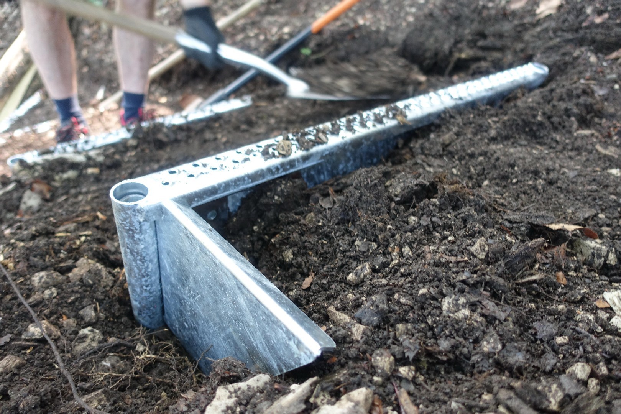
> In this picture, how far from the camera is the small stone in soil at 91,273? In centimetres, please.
106.3 cm
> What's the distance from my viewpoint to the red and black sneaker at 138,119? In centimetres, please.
164.2 cm
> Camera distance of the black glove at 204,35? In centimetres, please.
166.0 cm
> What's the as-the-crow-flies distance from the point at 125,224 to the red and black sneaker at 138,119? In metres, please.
0.803 m
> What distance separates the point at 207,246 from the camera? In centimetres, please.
84.9 cm
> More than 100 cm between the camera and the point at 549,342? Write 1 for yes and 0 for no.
0
